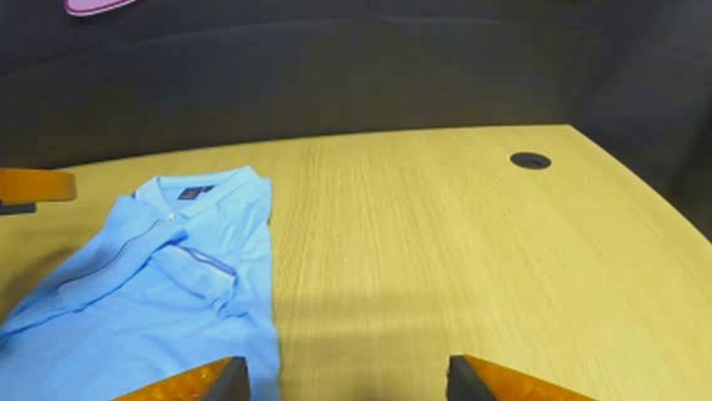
Question: What's the range from the camera to the shirt @ x=139, y=310? Tell me briefly.
Answer: The depth is 30.5 centimetres.

Question: Let me check the distance from point x=310, y=164 to the shirt @ x=139, y=310. Tell me briefly.
Answer: roughly 33.1 centimetres

Question: Between point x=488, y=266 and point x=658, y=172, what's the distance? Tell me briefly.
Answer: Just about 61.8 centimetres.

Question: Please tell me the depth of point x=177, y=183 as seen from the camera. Tell me briefly.
Answer: That's 51.8 centimetres.

Question: For this image, determine the depth of point x=164, y=375. Tell me briefly.
Answer: The camera is 24.2 centimetres from point x=164, y=375.

Question: Can you tell how far point x=658, y=172 is from the camera? Tell me briefly.
Answer: About 61.1 centimetres.

Question: quick check: point x=488, y=266 or point x=310, y=164 closer to cam? Tell me briefly.
Answer: Point x=488, y=266 is nearer.

Question: For the log: distance between point x=257, y=220 and point x=177, y=183? Tell me briefly.
Answer: I'd say 18.4 centimetres.

